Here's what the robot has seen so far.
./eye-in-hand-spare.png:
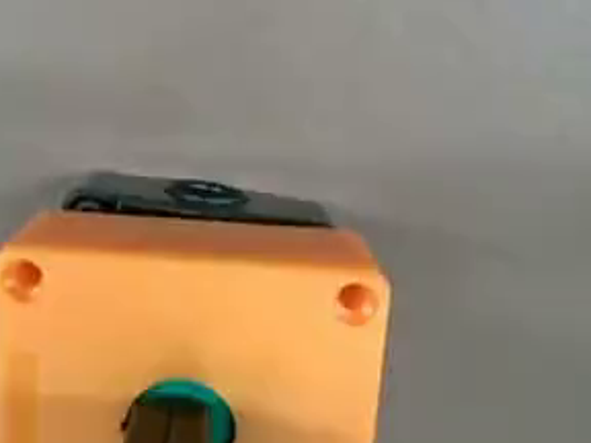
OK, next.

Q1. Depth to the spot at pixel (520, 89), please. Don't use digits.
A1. two hundred twenty-nine millimetres

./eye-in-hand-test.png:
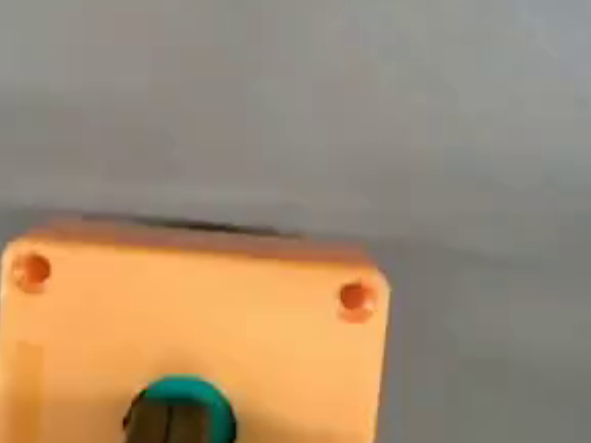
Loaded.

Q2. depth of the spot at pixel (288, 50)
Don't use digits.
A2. two hundred twenty-one millimetres

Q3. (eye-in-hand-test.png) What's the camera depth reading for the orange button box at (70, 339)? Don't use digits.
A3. one hundred sixty-three millimetres

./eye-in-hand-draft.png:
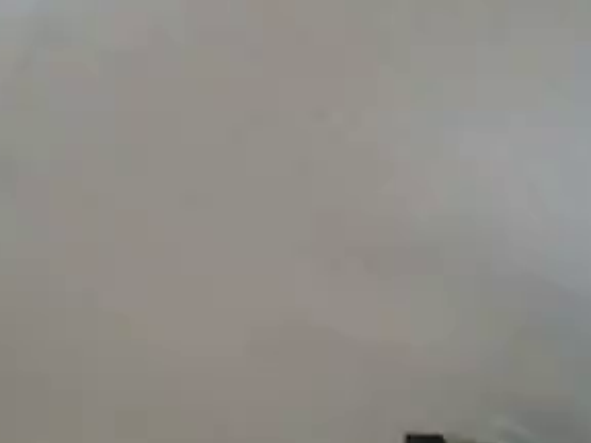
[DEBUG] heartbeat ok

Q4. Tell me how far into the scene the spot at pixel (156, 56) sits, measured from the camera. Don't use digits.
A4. four hundred seventy-four millimetres

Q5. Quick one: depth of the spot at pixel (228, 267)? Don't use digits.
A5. four hundred ninety-eight millimetres

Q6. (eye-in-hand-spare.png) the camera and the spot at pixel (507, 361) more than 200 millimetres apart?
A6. yes

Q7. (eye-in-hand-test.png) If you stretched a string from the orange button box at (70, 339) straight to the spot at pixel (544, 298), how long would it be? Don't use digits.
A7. one hundred forty-three millimetres

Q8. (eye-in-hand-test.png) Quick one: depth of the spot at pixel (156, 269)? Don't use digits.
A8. one hundred sixty-three millimetres

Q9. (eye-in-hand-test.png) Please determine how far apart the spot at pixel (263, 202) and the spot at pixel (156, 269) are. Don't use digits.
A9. sixty-nine millimetres

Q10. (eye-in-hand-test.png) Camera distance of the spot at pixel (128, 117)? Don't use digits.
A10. two hundred twenty millimetres

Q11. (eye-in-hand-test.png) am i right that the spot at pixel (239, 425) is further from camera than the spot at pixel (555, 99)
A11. no

